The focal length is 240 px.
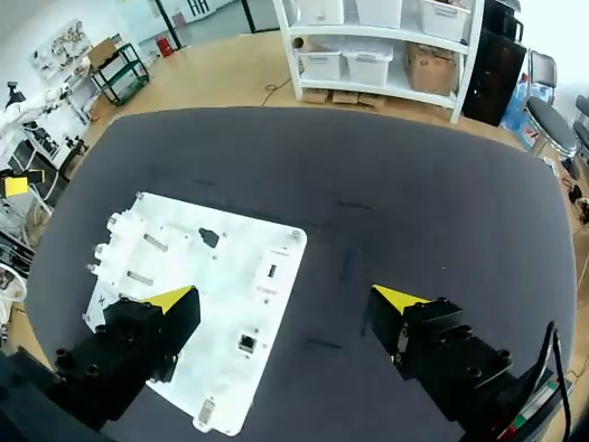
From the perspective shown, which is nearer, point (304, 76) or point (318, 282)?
point (318, 282)

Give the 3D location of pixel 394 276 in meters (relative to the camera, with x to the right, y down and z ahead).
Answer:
(0.106, 0.061, 0.232)

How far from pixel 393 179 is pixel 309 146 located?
130 mm

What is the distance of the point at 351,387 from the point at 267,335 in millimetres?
102

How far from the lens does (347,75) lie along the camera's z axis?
49.68 inches

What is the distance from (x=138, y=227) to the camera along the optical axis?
11.91 inches

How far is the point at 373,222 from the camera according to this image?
264mm

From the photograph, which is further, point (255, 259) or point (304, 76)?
point (304, 76)

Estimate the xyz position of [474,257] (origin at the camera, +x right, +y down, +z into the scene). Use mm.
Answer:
(211, 47, 218)

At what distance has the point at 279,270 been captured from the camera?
22.8 centimetres

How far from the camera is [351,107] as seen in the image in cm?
135.9

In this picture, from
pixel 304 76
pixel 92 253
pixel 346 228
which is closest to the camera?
pixel 346 228

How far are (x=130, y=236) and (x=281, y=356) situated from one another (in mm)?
269

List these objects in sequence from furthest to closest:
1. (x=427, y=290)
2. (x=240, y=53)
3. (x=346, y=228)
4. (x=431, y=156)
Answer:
(x=240, y=53) > (x=431, y=156) > (x=346, y=228) > (x=427, y=290)

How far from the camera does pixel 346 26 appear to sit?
905 mm

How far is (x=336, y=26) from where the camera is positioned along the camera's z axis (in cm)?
91.8

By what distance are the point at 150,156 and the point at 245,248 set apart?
313 millimetres

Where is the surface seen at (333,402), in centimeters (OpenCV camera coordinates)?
(3.8, 18.2, 18.3)

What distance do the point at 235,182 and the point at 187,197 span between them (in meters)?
0.080

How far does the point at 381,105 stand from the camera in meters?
1.288

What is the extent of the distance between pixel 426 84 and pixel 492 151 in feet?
3.785

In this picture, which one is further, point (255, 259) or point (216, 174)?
point (216, 174)

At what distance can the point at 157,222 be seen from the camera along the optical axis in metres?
0.310
